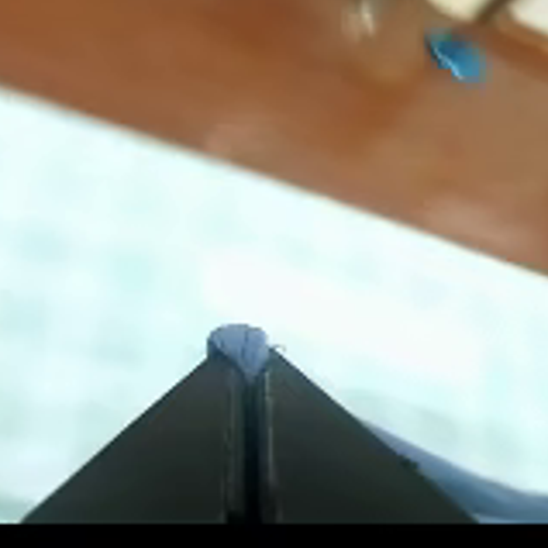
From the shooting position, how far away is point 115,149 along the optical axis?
73.8 cm

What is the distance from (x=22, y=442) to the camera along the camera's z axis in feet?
1.802

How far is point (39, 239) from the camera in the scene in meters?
0.649

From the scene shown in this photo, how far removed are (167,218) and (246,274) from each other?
0.085 meters

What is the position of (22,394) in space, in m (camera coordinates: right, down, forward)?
(-0.173, 0.083, 0.569)

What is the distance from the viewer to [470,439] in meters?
0.762

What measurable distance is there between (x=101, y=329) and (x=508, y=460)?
15.63 inches

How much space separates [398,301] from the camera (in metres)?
0.814

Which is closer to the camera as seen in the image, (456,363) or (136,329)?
(136,329)

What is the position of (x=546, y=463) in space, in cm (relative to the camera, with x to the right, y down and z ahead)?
(25.9, 18.0, 79.7)

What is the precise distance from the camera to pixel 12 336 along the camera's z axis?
0.592 m

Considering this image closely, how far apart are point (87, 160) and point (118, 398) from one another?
0.225m

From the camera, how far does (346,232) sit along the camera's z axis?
32.70 inches

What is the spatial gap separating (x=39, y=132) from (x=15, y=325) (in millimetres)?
193

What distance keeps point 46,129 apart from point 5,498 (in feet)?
1.075

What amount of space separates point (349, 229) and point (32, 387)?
37.8 cm

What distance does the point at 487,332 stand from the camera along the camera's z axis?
2.806ft

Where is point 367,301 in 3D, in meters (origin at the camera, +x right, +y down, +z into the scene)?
(0.089, 0.026, 0.793)

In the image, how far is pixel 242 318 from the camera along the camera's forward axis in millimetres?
706
